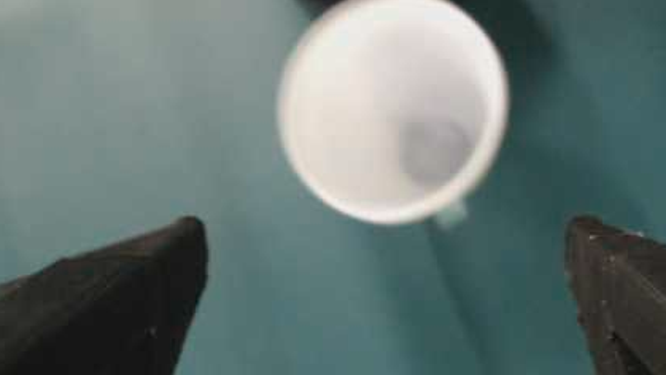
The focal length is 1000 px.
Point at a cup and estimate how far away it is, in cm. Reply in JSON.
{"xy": [393, 91], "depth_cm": 39.5}
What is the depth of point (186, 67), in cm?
44.0
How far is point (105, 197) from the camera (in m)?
0.44
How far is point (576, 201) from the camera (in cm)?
39.0
